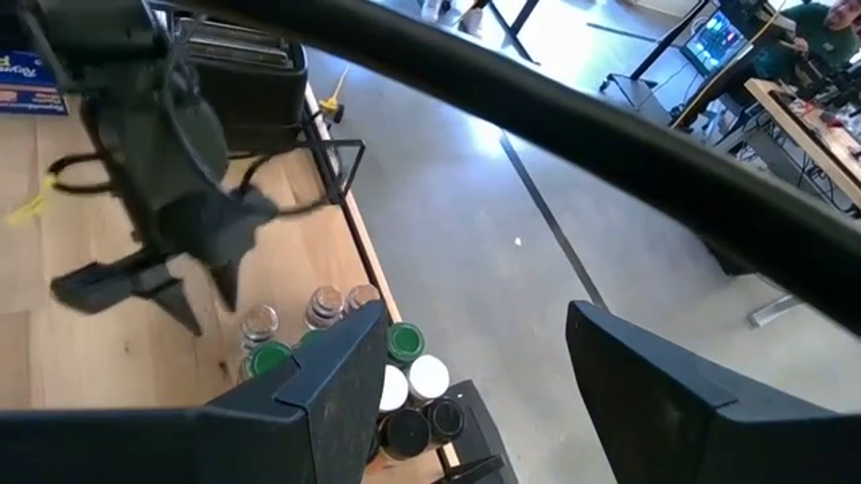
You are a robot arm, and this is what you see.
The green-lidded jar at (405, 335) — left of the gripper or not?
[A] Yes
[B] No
[A]
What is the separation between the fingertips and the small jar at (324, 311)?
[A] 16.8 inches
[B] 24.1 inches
[A]
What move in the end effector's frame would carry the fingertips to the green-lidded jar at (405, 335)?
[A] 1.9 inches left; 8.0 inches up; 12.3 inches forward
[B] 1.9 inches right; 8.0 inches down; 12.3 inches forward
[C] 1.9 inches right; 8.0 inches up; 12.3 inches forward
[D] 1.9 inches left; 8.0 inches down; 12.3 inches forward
[D]
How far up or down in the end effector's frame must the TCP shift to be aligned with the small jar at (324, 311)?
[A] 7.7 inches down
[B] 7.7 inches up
[A]
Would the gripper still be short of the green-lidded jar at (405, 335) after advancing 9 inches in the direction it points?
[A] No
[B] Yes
[B]
